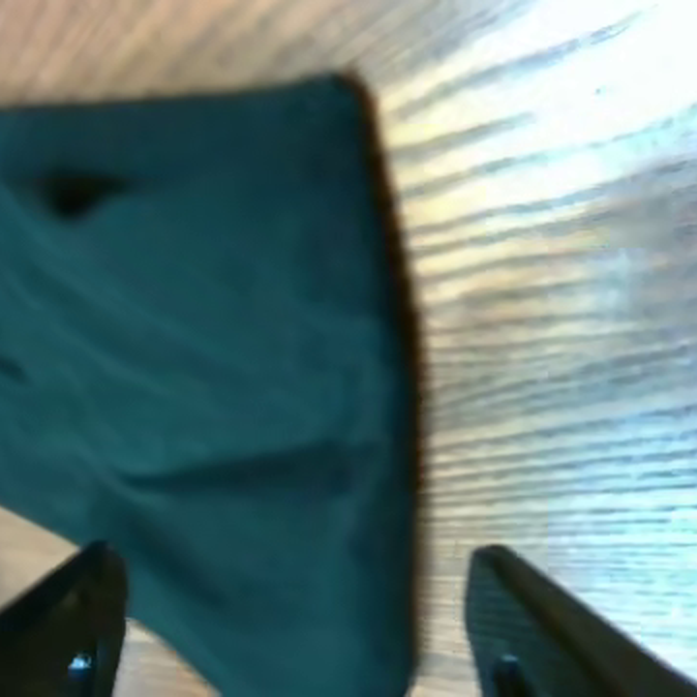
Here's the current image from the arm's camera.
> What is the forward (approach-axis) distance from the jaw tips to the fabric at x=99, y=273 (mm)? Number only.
126
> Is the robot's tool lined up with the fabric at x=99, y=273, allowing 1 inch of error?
no
